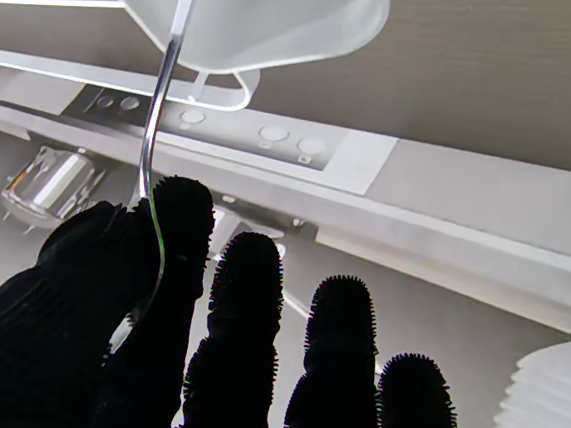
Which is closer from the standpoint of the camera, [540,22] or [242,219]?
[540,22]

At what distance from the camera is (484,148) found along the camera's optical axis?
1.109ft

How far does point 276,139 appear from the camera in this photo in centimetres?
40.6

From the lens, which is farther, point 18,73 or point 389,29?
point 18,73

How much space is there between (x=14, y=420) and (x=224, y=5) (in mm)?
100

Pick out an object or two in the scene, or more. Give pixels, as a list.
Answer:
- fork [156, 112]

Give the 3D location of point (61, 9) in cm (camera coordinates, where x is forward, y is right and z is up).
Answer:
(40.6, -21.2, 19.5)

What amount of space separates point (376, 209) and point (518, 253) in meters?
0.088

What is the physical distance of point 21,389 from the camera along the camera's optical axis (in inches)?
2.19

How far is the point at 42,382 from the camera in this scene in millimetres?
58

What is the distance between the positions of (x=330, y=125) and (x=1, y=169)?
15.70 inches

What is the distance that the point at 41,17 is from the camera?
0.442 m

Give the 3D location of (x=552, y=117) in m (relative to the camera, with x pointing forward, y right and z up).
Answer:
(0.283, 0.142, 0.052)

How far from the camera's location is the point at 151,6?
10.2 cm

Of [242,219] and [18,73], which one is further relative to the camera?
[18,73]

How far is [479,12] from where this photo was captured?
233 millimetres

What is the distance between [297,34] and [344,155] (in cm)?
26.8

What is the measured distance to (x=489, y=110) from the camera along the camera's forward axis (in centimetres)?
29.8
